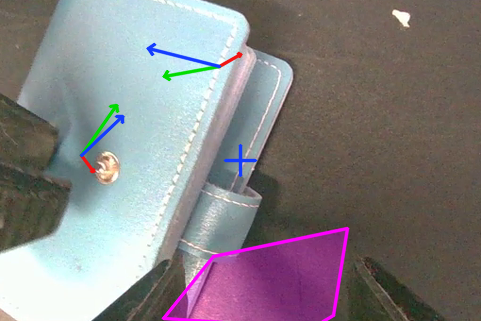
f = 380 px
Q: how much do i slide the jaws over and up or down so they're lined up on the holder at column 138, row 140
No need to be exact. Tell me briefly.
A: About 35 mm to the left and 26 mm up.
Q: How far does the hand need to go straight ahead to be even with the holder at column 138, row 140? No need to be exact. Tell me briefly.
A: 25 mm from the fingertips.
